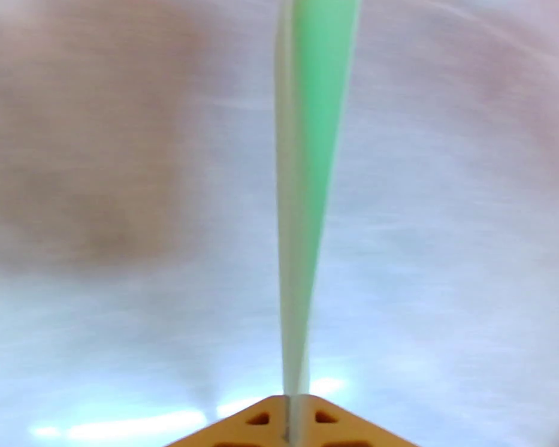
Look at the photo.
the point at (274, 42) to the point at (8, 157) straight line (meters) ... 0.128
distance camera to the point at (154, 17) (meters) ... 0.151
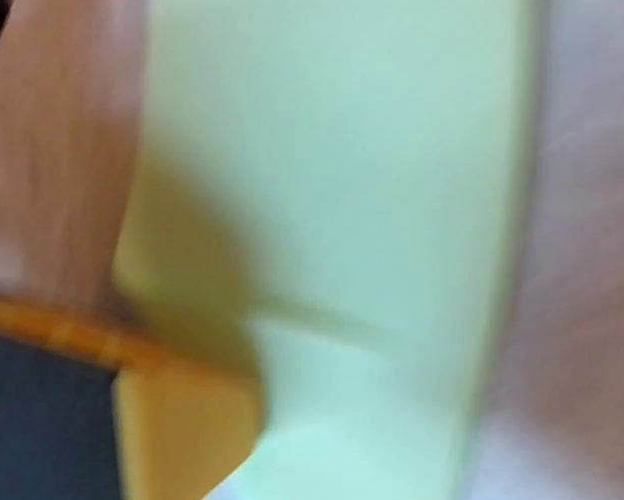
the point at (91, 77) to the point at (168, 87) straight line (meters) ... 0.033
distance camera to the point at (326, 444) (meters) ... 0.140
